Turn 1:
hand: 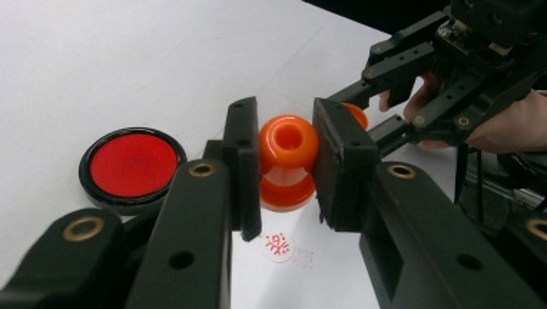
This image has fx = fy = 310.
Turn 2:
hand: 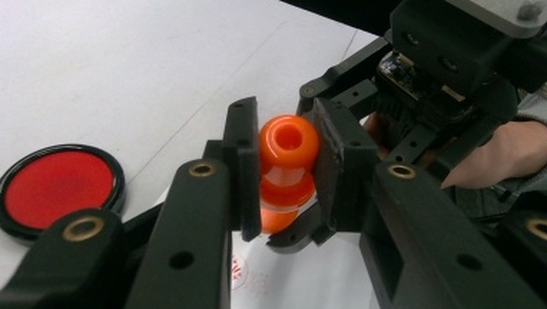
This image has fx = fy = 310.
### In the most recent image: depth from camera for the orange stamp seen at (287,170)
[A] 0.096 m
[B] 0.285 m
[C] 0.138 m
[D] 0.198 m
A

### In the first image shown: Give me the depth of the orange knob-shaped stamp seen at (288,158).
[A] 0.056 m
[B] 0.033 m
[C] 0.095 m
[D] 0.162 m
C

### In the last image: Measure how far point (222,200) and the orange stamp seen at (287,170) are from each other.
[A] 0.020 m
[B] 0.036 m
B

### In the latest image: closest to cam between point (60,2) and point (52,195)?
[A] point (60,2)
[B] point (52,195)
B

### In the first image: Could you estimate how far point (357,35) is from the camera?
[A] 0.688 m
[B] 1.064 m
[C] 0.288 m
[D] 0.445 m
D

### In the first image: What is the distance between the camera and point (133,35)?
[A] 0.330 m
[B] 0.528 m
A

